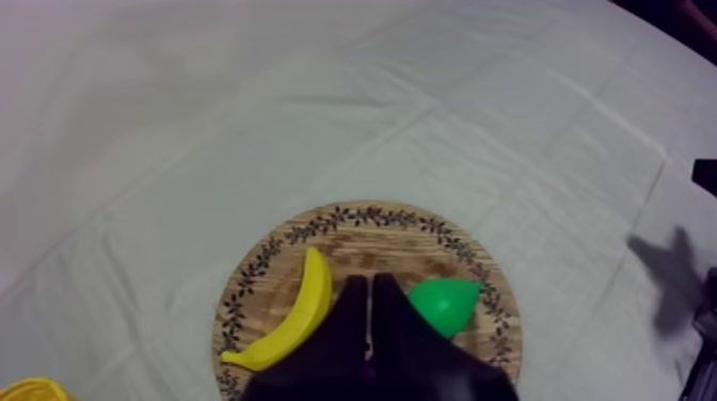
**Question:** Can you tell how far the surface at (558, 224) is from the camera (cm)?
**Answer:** around 49.6 centimetres

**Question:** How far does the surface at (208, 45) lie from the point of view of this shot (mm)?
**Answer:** around 517 millimetres

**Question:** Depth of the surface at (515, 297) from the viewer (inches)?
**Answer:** around 17.3 inches

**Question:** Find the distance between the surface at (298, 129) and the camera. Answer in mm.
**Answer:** around 598 millimetres

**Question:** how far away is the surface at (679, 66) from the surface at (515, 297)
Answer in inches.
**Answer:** around 31.5 inches

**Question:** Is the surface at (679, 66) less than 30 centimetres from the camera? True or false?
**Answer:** false

